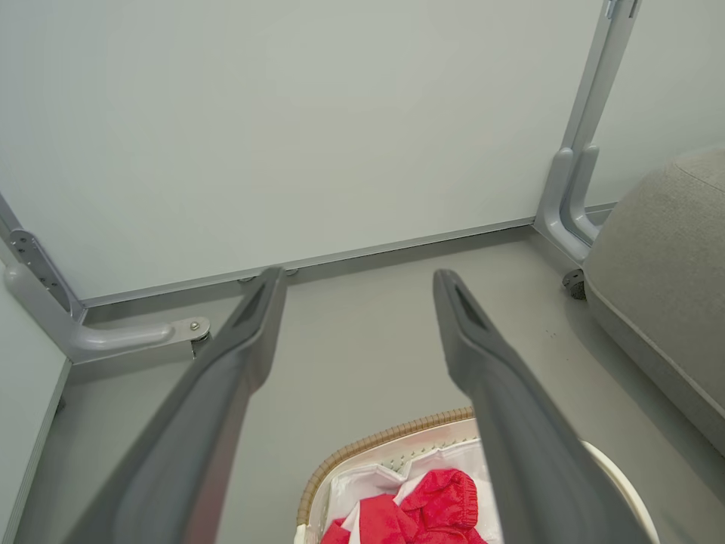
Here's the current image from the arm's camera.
Q1. Depth reading at pixel <429, 491>? Roughly is fine.
A1. About 42 cm

Q2. Camera-to-pixel <365, 253> range? Roughly is fine.
A2. About 76 cm

Q3. Length of the straight line joining pixel <264, 294> and pixel <463, 97>? Roughly is fine.
A3. About 63 cm

Q4. Please compare pixel <264, 294> and pixel <291, 215> and say which is nearer to the camera.
A4. Pixel <264, 294>

